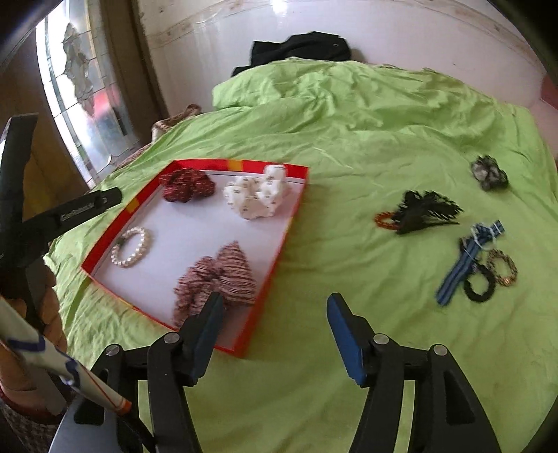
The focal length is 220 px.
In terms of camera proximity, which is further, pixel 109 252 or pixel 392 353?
pixel 109 252

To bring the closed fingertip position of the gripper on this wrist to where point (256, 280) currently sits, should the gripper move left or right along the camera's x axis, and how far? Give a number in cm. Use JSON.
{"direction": "left", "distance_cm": 2.0}

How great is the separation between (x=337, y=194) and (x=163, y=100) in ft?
3.801

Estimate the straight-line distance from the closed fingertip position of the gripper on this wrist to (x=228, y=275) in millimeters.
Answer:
61

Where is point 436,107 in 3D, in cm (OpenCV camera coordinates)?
(38.1, -31.5, 32.0)

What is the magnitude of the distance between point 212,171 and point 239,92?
37.8 cm

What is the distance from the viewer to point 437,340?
14.1cm

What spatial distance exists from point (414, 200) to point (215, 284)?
254 millimetres

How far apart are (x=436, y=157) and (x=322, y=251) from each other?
368 mm

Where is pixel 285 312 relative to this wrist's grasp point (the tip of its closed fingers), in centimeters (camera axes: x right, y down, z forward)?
(0.9, 3.0, 6.1)

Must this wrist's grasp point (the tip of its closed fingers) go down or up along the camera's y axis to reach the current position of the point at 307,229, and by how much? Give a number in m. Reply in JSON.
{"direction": "up", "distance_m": 0.050}

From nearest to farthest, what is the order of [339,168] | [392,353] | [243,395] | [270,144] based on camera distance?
[392,353]
[243,395]
[339,168]
[270,144]

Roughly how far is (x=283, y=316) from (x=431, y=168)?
0.385 meters

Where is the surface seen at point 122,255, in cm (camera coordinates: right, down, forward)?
(-21.9, 2.2, 25.0)

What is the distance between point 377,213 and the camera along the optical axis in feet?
0.856

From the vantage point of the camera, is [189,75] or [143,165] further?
[189,75]

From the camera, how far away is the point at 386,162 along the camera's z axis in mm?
337

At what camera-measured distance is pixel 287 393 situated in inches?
5.41

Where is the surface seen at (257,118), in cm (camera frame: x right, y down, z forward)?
(-4.4, -29.5, 45.6)

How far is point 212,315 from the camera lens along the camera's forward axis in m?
0.093

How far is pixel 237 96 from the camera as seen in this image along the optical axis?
54.8cm

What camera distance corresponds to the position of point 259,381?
147 millimetres

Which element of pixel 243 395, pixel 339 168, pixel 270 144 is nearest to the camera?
pixel 243 395

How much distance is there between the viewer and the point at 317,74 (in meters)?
0.442

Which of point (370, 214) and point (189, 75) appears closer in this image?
point (370, 214)

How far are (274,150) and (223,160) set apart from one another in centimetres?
12.0

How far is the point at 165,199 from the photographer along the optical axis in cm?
30.1
